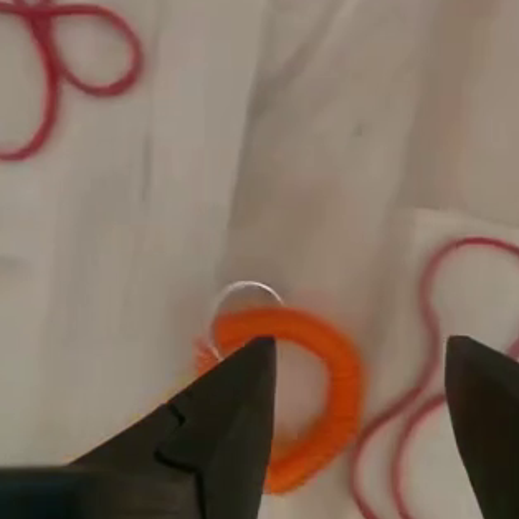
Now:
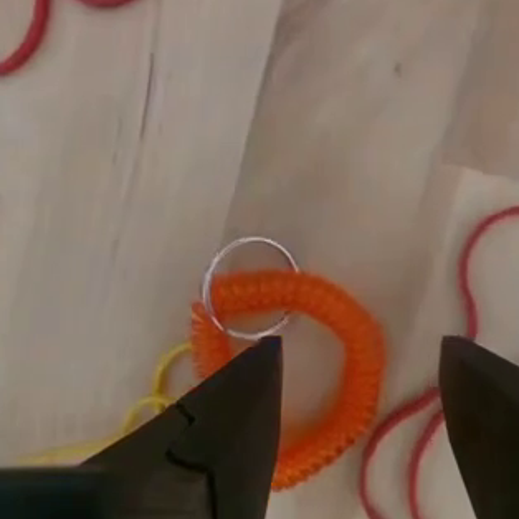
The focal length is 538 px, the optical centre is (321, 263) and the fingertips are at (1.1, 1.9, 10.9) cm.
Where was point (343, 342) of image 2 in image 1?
[326, 364]
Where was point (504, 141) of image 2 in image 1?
[450, 183]
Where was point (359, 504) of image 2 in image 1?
[350, 506]
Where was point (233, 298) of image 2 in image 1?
[231, 333]
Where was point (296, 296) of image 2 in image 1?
[284, 328]
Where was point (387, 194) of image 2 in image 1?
[354, 236]
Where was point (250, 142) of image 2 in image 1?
[235, 201]
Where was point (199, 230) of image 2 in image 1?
[195, 278]
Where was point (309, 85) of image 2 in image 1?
[282, 149]
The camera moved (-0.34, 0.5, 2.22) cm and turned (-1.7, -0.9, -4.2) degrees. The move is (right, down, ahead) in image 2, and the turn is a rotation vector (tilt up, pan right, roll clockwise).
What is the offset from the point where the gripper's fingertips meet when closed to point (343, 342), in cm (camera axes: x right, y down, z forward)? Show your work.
In image 1: (326, 364)
Lens distortion: small
Corrected for the turn = (326, 364) rotated by (1.7, 0.9, 4.2) degrees = (328, 348)
Shift in x = 328 - 343 = -15 px
Pixels from centre = 328 - 321 = 7 px
Depth = (focal length * move right - pixels from centre * move ahead) / shift = (538 * (-0.34) - 7 * 2.22) / (-15) = (-182.92 - 15.54) / (-15) = -198.46 / (-15) = 13.2 cm
Right of the camera = (x - centre x) * depth / focal length = (343 - 321) * 13.2 / 538 = 0.5 cm
Down from the camera = (y - centre y) * depth / focal length = (342 - 263) * 13.2 / 538 = 1.9 cm
Offset = (right, down, depth) - fingertips = (0.5, 1.9, 13.2) - (1.1, 1.9, 10.9) = (-0.6, 0.0, 2.3) cm
Between the fingers? no
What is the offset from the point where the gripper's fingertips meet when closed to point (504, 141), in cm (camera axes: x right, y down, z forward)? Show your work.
In image 1: (450, 183)
Lens distortion: small
Corrected for the turn = (450, 183) rotated by (1.7, 0.9, 4.2) degrees = (466, 176)
Shift in x = 466 - 504 = -38 px
Pixels from centre = 466 - 321 = 145 px
Depth = (focal length * move right - pixels from centre * move ahead) / shift = (538 * (-0.34) - 145 * 2.22) / (-38) = (-182.92 - 321.9) / (-38) = -504.82 / (-38) = 13.3 cm
Right of the camera = (x - centre x) * depth / focal length = (504 - 321) * 13.3 / 538 = 4.5 cm
Down from the camera = (y - centre y) * depth / focal length = (141 - 263) * 13.3 / 538 = -3.0 cm
Offset = (right, down, depth) - fingertips = (4.5, -3.0, 13.3) - (1.1, 1.9, 10.9) = (3.4, -4.9, 2.4) cm
Between the fingers? no
